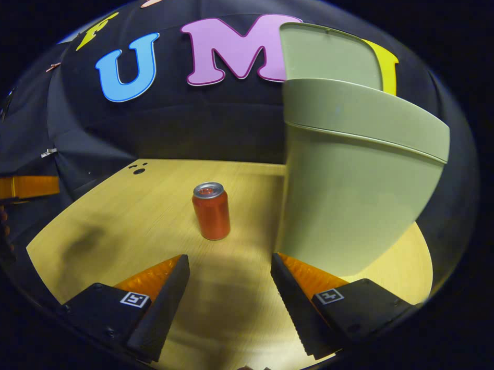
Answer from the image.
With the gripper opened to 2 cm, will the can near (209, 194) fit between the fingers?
no
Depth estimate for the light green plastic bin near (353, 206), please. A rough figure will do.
12 cm
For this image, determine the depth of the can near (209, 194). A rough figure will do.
29 cm
